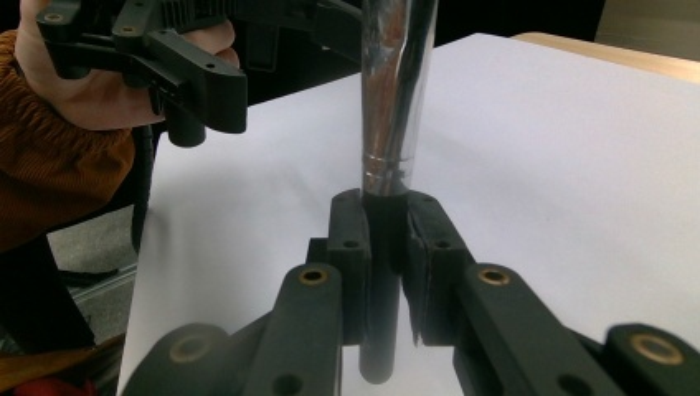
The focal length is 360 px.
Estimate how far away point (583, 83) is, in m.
0.361
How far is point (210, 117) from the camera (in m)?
0.130
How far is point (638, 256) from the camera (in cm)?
19.6
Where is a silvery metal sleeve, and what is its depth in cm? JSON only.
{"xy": [400, 20], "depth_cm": 7.0}
